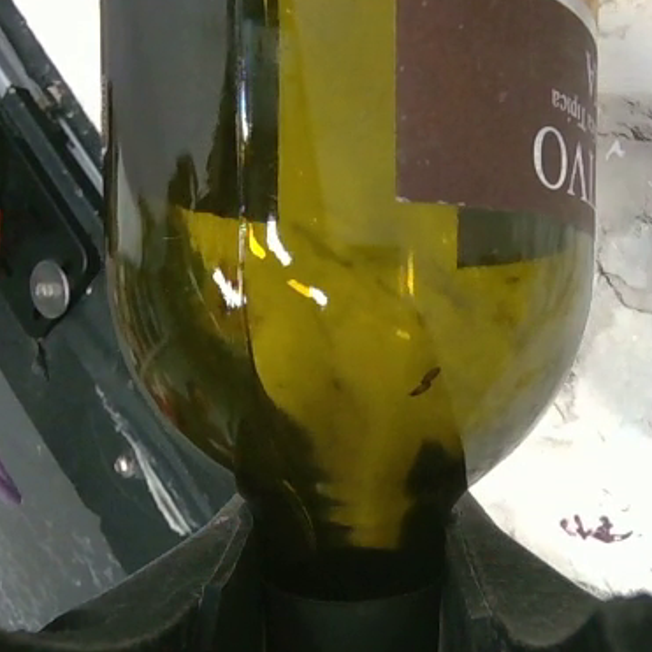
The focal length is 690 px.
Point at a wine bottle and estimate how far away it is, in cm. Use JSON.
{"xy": [348, 164], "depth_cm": 8.8}
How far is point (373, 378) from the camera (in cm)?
9.5
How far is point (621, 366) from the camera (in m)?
0.236
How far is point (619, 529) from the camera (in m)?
0.246
